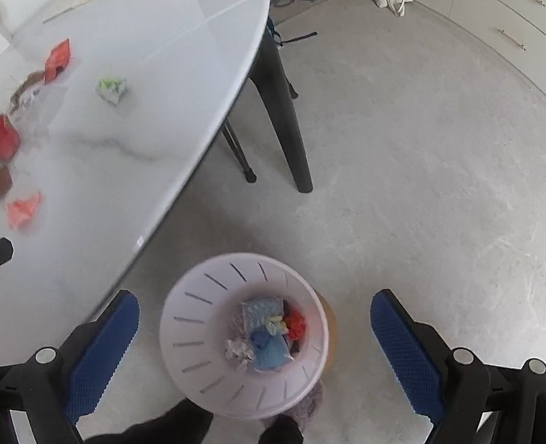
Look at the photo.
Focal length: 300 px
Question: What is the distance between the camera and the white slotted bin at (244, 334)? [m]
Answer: Around 0.598 m.

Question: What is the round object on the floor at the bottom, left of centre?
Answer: A white slotted bin.

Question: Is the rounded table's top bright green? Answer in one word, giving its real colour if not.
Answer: White

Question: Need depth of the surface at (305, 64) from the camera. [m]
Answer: Roughly 1.249 m from the viewpoint.

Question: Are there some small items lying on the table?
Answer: Yes, several small items.

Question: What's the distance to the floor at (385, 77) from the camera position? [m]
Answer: About 1.167 m.

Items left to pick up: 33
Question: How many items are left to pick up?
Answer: 33 items.

